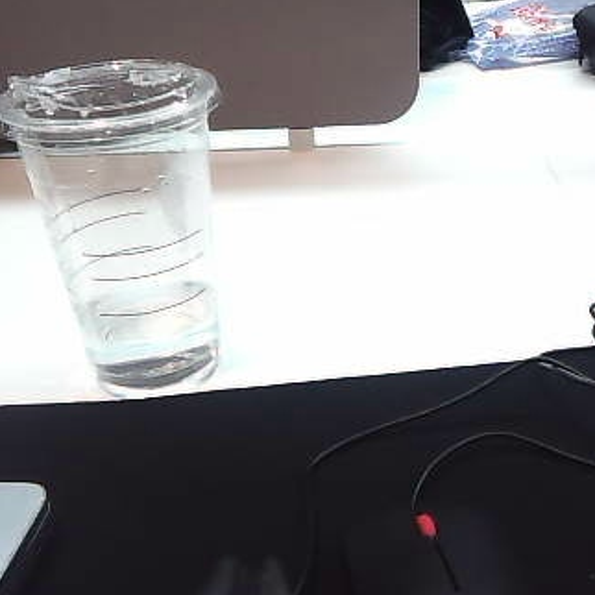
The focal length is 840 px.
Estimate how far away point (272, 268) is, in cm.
52.2
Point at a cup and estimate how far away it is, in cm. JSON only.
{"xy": [109, 135], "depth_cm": 33.9}
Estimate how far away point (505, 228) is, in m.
0.557
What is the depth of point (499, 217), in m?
0.575
